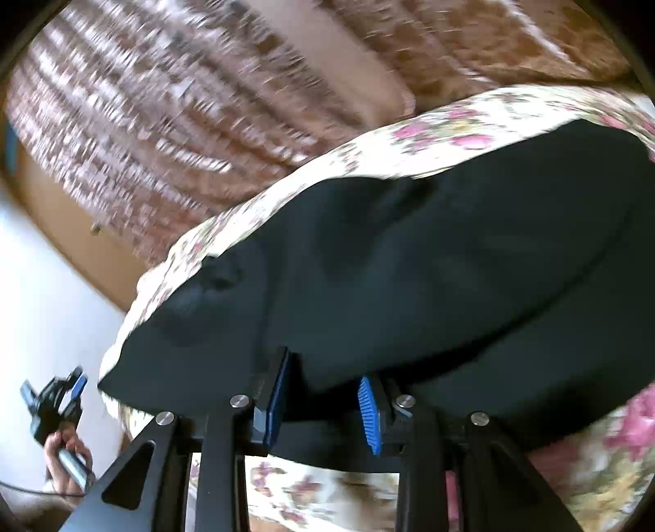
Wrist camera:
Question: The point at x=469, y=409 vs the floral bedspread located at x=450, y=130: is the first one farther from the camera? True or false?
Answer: false

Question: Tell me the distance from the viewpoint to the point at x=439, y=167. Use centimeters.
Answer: 23.4 cm

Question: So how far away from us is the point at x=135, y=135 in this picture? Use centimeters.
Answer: 44.7 cm

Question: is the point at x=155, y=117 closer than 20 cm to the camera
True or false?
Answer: false

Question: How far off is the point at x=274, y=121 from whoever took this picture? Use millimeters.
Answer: 481 mm

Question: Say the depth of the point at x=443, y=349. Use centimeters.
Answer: 9.9 cm

